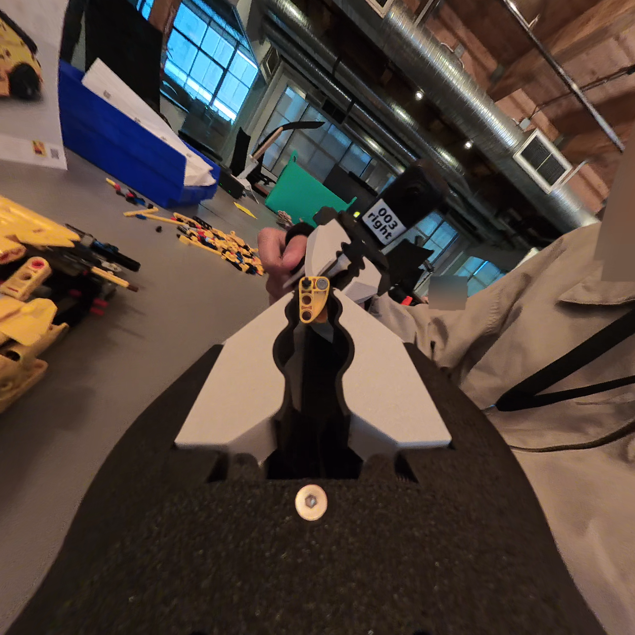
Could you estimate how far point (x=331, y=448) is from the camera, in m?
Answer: 0.228 m
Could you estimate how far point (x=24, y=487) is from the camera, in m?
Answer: 0.118 m
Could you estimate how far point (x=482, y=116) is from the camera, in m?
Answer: 3.019 m
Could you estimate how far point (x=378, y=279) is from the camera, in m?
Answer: 0.227 m
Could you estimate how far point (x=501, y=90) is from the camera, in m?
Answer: 3.099 m
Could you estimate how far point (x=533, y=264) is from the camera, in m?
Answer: 0.344 m
